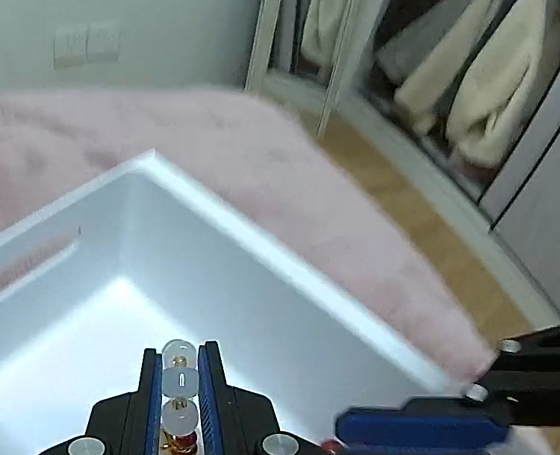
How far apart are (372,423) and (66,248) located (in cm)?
17.7

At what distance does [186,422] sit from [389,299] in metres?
0.25

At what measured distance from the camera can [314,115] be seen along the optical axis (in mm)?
1724

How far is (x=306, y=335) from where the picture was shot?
0.23 m

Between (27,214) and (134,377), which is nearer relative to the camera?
(134,377)

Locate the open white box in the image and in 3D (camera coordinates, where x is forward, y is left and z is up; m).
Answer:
(122,208), at (0.248, 0.088, 0.011)

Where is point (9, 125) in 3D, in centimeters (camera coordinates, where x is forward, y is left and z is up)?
(34.7, 23.4, 9.5)

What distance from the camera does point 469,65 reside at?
139.3 cm

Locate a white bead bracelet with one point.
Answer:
(180,382)

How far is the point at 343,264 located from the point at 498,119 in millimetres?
1251

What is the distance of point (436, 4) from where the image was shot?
1.42 m

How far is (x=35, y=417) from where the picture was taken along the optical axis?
214 millimetres

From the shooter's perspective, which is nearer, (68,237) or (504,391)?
(504,391)

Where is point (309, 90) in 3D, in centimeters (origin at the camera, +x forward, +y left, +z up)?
(178.6, -13.4, 54.5)

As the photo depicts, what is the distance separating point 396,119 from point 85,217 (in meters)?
1.59

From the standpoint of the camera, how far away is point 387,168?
5.398 ft

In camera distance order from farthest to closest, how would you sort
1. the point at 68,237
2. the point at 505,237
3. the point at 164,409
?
the point at 505,237 → the point at 68,237 → the point at 164,409

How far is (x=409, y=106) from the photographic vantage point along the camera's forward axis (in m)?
1.51

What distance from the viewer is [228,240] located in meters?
0.22
